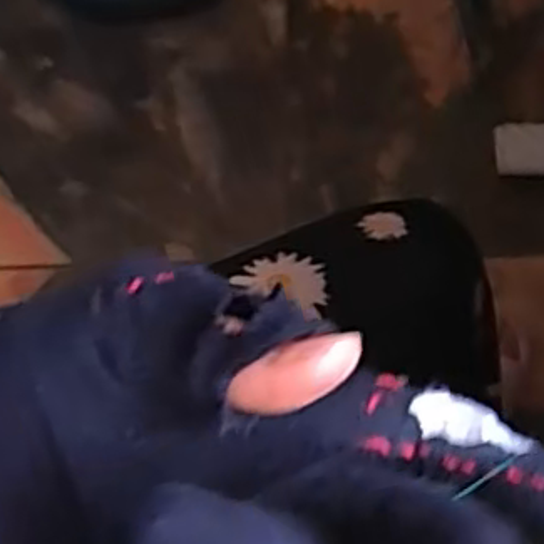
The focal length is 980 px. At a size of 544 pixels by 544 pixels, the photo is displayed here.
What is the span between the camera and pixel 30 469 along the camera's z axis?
0.236m

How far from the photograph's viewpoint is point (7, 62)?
4.071 ft

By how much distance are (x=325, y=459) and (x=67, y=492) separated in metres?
0.060

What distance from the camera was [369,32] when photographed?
3.886ft

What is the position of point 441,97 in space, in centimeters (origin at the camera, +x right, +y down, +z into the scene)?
(19.9, -20.1, 116.9)

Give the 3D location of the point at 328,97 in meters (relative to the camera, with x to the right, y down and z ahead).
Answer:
(0.069, -0.199, 1.180)

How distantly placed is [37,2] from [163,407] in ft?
3.689

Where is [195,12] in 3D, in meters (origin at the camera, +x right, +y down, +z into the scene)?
(-0.085, -0.301, 1.241)

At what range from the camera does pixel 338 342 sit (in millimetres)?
204

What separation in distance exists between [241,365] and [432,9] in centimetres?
105.2

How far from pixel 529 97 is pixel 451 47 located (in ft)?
0.371

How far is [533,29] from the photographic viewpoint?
1.175 metres

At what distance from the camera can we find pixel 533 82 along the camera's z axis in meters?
1.155

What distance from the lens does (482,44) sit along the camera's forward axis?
1.182 meters

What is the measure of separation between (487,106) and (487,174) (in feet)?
0.293

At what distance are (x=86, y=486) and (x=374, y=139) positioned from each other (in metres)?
0.969

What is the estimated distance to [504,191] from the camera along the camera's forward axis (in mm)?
1099

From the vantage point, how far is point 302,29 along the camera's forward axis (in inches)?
48.21
